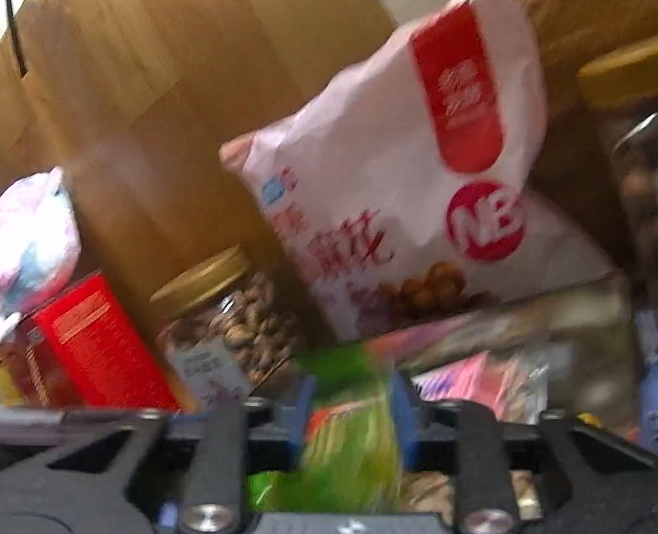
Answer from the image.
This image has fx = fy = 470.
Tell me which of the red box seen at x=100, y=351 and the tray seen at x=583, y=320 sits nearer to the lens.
The tray.

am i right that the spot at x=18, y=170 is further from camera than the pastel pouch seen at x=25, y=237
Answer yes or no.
Yes.

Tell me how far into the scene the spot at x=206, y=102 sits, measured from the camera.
37.0 centimeters.

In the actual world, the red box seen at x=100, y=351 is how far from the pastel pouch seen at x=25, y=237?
14.4 centimeters.

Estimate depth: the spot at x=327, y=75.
32.4 centimeters.

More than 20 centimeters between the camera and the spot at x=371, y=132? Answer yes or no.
Yes.

